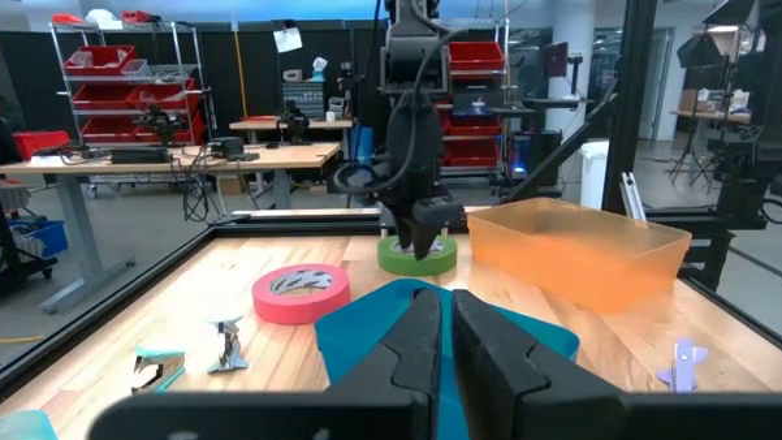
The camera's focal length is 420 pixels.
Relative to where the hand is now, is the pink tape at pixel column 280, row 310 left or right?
left
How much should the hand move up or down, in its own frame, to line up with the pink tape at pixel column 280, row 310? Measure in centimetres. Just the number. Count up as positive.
-18.0
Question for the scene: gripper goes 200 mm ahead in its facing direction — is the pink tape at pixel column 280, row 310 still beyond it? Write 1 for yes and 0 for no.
1
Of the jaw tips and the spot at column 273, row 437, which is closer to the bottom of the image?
the spot at column 273, row 437
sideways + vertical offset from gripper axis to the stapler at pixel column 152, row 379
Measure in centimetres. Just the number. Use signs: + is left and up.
24.7, -19.8
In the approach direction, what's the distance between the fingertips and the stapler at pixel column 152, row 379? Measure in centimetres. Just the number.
22.0
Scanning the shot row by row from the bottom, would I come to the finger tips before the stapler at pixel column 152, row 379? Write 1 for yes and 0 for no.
0
